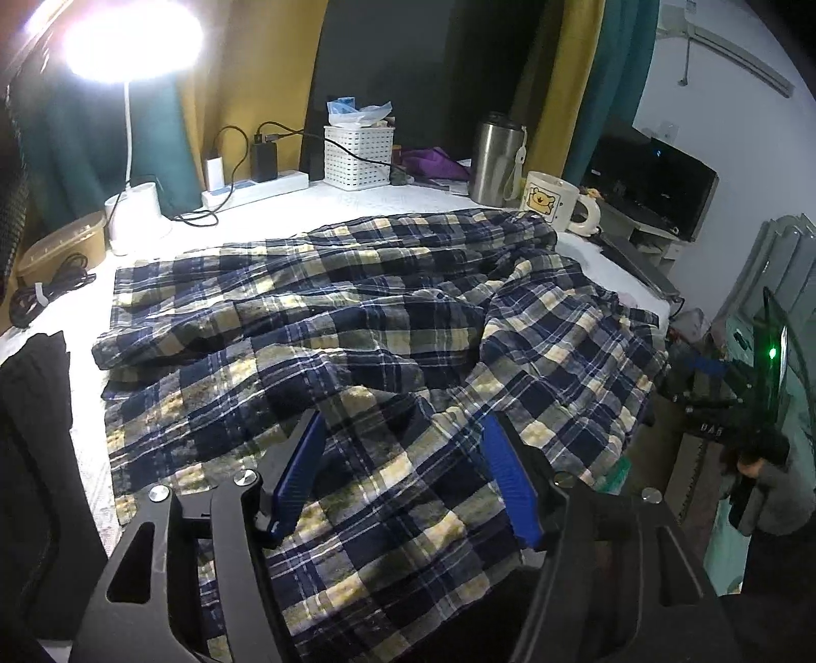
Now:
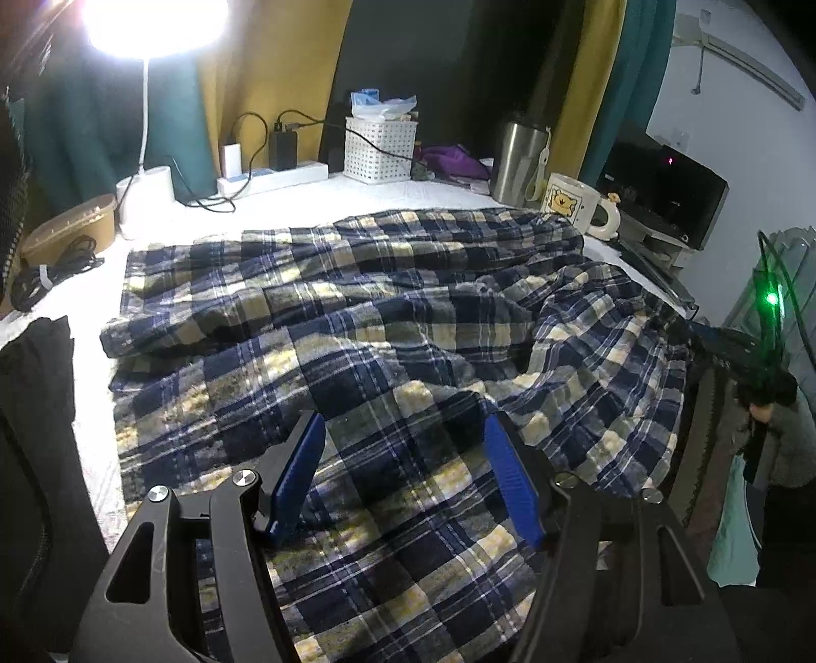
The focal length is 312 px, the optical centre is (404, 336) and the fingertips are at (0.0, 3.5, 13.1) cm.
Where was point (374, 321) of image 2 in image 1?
[328, 329]
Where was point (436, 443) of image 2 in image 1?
[379, 441]
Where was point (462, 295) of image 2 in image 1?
[417, 302]
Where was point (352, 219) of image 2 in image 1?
[326, 228]
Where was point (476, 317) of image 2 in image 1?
[431, 323]
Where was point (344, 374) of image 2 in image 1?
[296, 379]
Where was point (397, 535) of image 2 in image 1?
[348, 527]
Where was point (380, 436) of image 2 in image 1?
[328, 435]
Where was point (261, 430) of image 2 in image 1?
[225, 430]
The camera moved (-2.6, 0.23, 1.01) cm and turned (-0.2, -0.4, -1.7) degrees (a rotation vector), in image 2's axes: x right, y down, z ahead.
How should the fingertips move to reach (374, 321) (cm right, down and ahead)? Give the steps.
Same point in image 1: (328, 329)
Lens distortion: small
Corrected for the turn = (328, 329) rotated by (0.2, 0.4, 1.7) degrees = (331, 326)
Parallax in x = 331 - 374 = -43 px
Pixels from centre = 331 - 404 = -73 px
Depth = (focal length × move right - pixels from centre × move ahead) / parallax = (312 × (-2.6) - (-73) × 1.01) / (-43) = (-811.2 - (-73.73)) / (-43) = -737.47 / (-43) = 17.2 cm
Right of the camera = (x - centre x) × depth / focal length = (374 - 404) × 17.2 / 312 = -1.7 cm
Down from the camera = (y - centre y) × depth / focal length = (321 - 336) × 17.2 / 312 = -0.8 cm
From the fingertips = (right, down, depth) - fingertips = (-1.7, -0.8, 17.2) - (0.0, 3.5, 13.1) = (-1.7, -4.3, 4.1) cm
Between the fingers? no
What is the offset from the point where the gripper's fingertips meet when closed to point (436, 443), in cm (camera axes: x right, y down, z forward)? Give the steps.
Same point in image 1: (379, 441)
Lens distortion: small
Corrected for the turn = (379, 441) rotated by (0.2, 0.4, 1.7) degrees = (378, 439)
Parallax in x = 378 - 436 = -58 px
Pixels from centre = 378 - 404 = -26 px
Depth = (focal length × move right - pixels from centre × move ahead) / parallax = (312 × (-2.6) - (-26) × 1.01) / (-58) = (-811.2 - (-26.26)) / (-58) = -784.94 / (-58) = 13.5 cm
Right of the camera ≈ 1.4 cm
Down from the camera ≈ 4.9 cm
From the fingertips = (right, down, depth) - fingertips = (1.4, 4.9, 13.5) - (0.0, 3.5, 13.1) = (1.4, 1.4, 0.4) cm
Between the fingers? maybe
